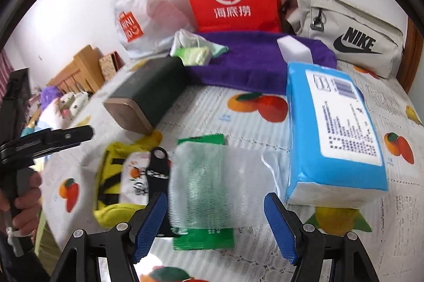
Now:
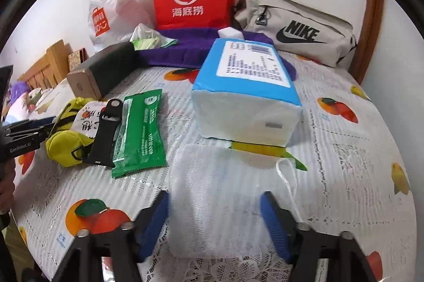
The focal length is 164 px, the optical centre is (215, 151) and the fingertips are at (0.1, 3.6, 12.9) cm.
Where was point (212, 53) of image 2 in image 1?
[300, 101]
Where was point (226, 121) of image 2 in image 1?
[320, 198]
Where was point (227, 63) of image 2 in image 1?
[326, 127]
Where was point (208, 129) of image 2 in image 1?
[299, 200]
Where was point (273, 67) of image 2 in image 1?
[366, 127]
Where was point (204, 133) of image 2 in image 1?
[292, 202]
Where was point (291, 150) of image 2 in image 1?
[362, 212]
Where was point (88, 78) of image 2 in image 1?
[133, 110]
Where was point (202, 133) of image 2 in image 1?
[289, 201]
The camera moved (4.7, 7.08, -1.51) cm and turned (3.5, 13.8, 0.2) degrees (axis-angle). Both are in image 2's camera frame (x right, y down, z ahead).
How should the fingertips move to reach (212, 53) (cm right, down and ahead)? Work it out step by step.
Match in image 1: (300, 101)
Lens distortion: too large to triangulate
Depth by eye ≈ 15.8 cm
Right of the camera ≈ -0.4 cm
Down from the camera ≈ -10.9 cm
From the fingertips = (right, down, depth) - fingertips = (-0.4, -10.9, 15.8) - (0.1, 3.6, 12.9) = (-0.5, -14.5, 2.9) cm
Between the fingers? no
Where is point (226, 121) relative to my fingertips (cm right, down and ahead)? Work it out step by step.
Match in image 1: (320, 198)
Lens distortion: too large to triangulate
Depth by eye ≈ 13.7 cm
Right of the camera = (x - centre x) * depth / focal length = (226 - 215) * 13.7 / 164 = 0.9 cm
Down from the camera = (y - centre y) * depth / focal length = (121 - 151) * 13.7 / 164 = -2.5 cm
From the fingertips = (right, down, depth) - fingertips = (0.9, -2.5, 13.7) - (0.1, 3.6, 12.9) = (0.8, -6.1, 0.8) cm
Between the fingers? no
